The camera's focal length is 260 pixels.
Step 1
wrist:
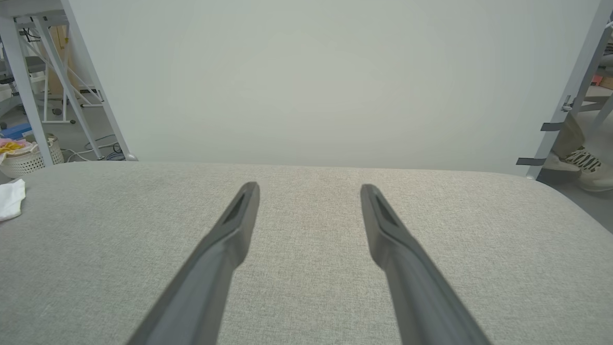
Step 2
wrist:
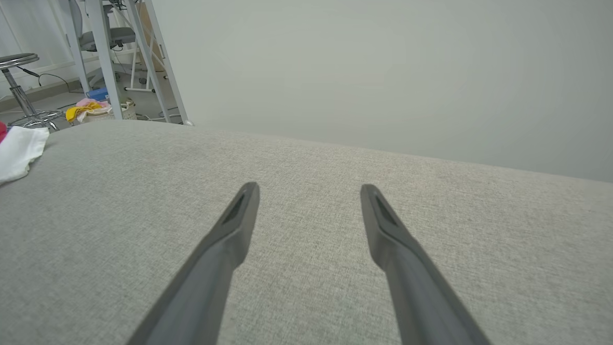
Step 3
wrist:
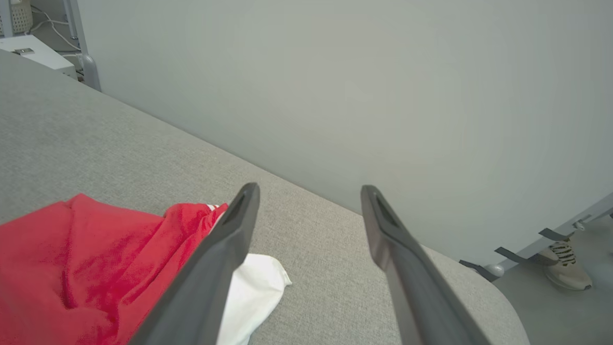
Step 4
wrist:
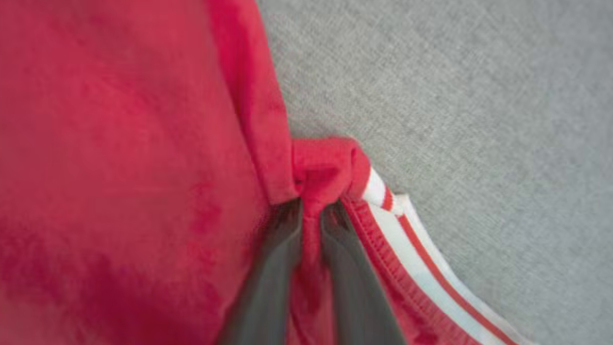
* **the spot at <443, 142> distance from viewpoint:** 10 cm
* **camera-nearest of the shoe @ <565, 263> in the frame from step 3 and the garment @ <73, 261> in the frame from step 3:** the garment
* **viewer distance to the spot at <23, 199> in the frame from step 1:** 41 cm
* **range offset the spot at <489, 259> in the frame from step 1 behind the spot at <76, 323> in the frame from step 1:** 6 cm
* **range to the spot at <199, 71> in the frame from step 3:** 56 cm
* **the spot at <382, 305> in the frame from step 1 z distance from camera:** 24 cm
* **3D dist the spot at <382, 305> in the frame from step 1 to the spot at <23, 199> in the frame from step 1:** 59 cm
